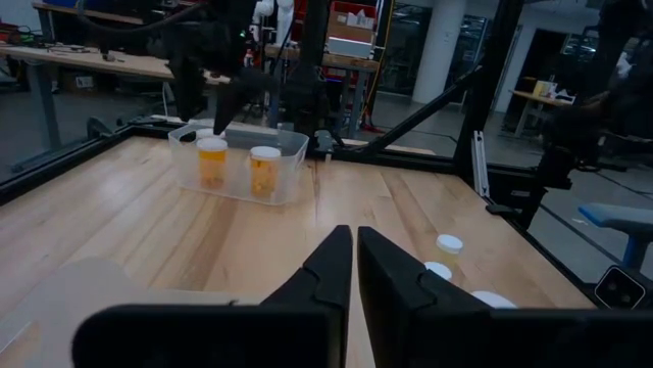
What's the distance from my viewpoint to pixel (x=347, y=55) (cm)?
~234.9 cm
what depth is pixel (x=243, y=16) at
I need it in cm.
~42.9 cm
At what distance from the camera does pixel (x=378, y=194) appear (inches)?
~24.3 in
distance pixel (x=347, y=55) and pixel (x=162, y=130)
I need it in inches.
~74.3 in
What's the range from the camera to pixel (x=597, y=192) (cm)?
~343.2 cm
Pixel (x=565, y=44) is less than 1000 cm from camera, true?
Yes
